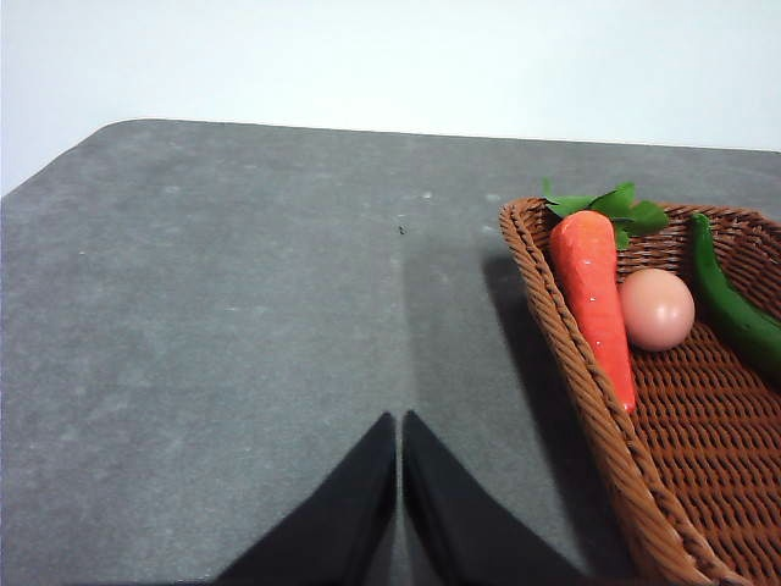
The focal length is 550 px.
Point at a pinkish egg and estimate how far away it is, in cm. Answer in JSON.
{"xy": [658, 309], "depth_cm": 31.1}
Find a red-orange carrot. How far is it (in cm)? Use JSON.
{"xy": [597, 294], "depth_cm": 31.5}
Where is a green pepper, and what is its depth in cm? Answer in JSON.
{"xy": [738, 311], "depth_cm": 33.5}
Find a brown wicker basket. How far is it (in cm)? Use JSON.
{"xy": [586, 416], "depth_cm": 21.9}
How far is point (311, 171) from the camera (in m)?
0.58
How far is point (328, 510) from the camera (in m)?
0.08
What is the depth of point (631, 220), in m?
0.38
